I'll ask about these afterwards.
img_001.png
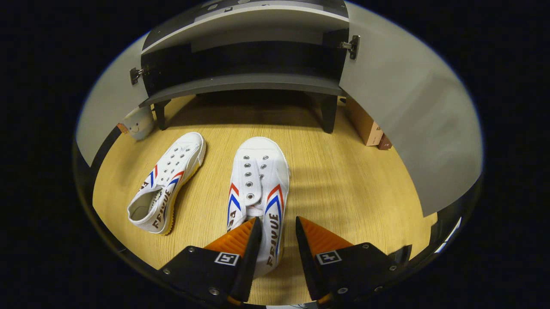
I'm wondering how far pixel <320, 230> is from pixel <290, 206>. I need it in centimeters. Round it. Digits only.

8

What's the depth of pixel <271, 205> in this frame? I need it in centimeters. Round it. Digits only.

15

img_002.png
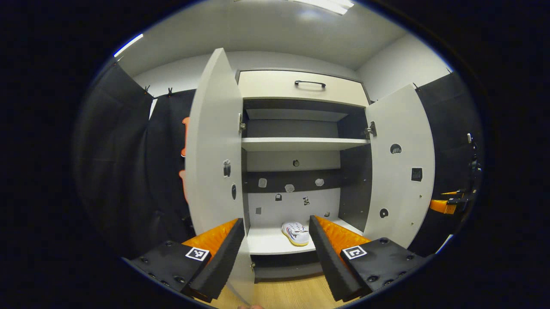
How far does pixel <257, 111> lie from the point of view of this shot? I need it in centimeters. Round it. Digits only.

55

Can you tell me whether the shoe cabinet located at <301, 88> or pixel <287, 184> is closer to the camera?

shoe cabinet located at <301, 88>

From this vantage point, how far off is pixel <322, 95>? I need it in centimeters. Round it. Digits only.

42

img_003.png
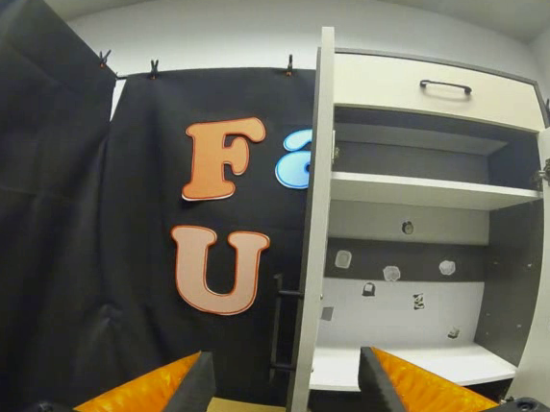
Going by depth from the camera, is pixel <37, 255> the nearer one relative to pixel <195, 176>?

Yep.

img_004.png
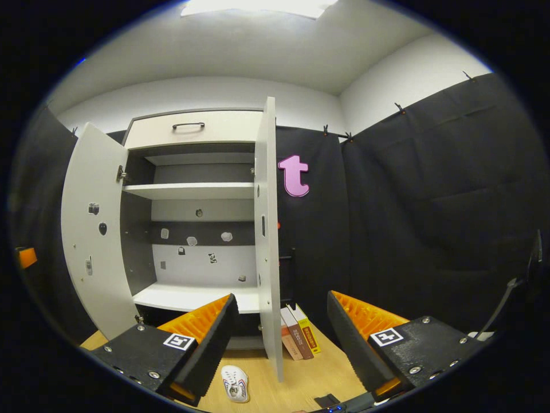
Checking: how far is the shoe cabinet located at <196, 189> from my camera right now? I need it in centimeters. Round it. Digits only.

57

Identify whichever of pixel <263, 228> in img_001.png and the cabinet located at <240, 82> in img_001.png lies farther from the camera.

cabinet located at <240, 82> in img_001.png

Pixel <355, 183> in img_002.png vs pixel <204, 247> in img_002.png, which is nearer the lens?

pixel <204, 247> in img_002.png

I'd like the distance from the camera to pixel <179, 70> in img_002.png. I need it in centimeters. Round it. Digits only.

100

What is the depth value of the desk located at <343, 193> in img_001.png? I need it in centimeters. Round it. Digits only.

19

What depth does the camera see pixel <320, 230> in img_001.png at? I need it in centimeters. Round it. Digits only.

10

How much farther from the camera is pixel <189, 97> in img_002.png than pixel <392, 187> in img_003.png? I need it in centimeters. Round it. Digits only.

25

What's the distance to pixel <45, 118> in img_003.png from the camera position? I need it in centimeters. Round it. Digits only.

69

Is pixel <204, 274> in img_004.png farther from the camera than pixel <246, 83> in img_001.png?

Yep.

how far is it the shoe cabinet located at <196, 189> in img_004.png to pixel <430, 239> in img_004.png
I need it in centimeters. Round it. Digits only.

100

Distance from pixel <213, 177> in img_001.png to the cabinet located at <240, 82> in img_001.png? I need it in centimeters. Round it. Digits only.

19

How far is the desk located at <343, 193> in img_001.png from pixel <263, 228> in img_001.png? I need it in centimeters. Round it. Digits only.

14

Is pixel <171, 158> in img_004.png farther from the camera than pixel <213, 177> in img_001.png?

Yep.

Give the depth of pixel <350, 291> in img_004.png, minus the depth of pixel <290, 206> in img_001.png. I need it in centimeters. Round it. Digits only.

82

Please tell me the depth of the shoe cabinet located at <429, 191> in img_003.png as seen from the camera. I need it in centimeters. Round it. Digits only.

57

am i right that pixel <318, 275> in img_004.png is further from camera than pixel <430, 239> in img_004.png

Yep.

